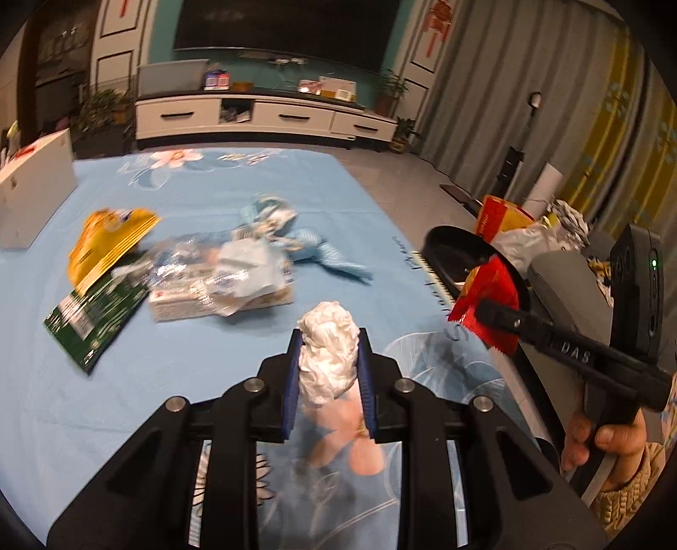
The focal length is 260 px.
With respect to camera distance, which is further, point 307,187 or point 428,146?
point 428,146

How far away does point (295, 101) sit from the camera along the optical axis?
1.524m

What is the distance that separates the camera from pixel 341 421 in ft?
0.572

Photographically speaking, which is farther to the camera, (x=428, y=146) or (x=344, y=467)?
(x=428, y=146)

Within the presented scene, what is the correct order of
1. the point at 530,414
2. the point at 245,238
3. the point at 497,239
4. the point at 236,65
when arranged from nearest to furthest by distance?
the point at 245,238
the point at 530,414
the point at 497,239
the point at 236,65

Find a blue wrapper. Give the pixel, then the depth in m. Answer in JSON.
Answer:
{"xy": [292, 236], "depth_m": 0.275}

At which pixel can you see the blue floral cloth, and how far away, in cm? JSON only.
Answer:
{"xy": [190, 372], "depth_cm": 17.1}

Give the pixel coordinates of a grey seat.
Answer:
[567, 288]

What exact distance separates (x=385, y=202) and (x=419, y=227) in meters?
0.247

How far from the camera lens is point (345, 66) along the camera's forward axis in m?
1.627

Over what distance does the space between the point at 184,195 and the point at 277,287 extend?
255mm

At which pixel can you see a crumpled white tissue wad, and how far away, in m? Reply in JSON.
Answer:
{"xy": [328, 353], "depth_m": 0.104}

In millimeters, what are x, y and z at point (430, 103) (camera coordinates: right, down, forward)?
(1040, -1716, 2107)

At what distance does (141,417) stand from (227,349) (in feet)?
0.311

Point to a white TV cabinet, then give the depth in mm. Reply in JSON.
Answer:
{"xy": [262, 114], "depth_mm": 1512}

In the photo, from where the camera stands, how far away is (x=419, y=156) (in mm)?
2473

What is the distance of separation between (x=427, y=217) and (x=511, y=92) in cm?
147.6

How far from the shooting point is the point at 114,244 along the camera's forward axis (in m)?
0.172

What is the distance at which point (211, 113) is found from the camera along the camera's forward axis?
1.350 meters

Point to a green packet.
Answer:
(91, 321)

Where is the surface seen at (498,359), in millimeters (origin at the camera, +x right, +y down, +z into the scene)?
(633, 327, 776)

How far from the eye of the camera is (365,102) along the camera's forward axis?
1955 millimetres

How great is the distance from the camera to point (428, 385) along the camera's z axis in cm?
21.1
